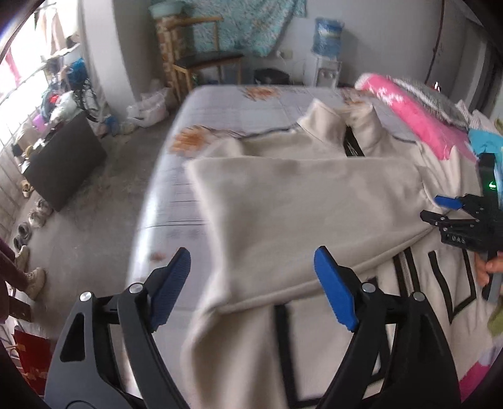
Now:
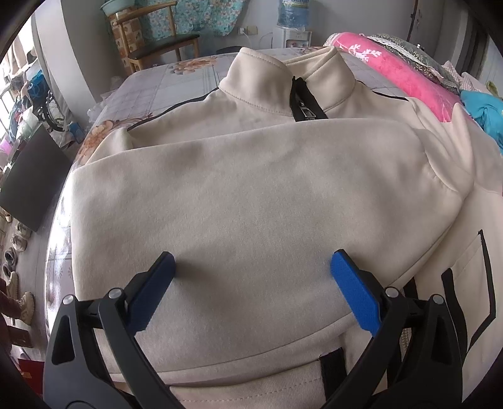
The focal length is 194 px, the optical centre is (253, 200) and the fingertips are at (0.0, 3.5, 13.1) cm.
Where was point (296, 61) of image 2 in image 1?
[345, 111]
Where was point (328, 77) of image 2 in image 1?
[366, 128]
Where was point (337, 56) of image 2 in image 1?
[373, 113]
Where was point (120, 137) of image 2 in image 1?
[236, 145]
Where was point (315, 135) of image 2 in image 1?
[359, 167]
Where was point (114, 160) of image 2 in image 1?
[238, 161]
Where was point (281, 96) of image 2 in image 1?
[339, 138]
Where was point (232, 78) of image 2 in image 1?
[310, 121]
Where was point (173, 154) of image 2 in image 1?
[279, 165]
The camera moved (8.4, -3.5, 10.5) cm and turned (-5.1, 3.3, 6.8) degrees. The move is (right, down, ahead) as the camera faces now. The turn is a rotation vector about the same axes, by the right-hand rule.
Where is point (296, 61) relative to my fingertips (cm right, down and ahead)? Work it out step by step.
Match in image 1: (345, 111)
Lens distortion: too large to triangulate
Estimated depth ≈ 20.0 cm
Right of the camera ≈ 5.7 cm
Down from the camera ≈ -18.2 cm
Offset = (right, down, depth) − fingertips = (5.7, -18.2, 20.0) − (0.0, 3.5, 13.1) = (5.7, -21.7, 6.9) cm
If I closed now, would that point be between the fingertips? no
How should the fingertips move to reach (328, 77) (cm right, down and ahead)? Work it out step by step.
Match in image 1: (366, 128)
Lens distortion: large, but it mostly cancels out here
Corrected for the turn = (366, 128) rotated by (5.1, -3.3, -6.8) degrees = (345, 98)
Shift in y = 98 − 77 = 21 px
Pixels from centre = 98 − 200 = -102 px
Depth = (focal length × move down − pixels from centre × move ahead) / shift = (194 × (-3.5) − (-102) × 10.5) / 21 = (-679 − (-1071)) / 21 = 392 / 21 = 18.7 cm
Right of the camera ≈ 9.0 cm
Down from the camera ≈ -14.9 cm
Offset = (right, down, depth) − fingertips = (9.0, -14.9, 18.7) − (0.0, 3.5, 13.1) = (9.0, -18.4, 5.6) cm
If I closed now, would that point be between the fingertips? no
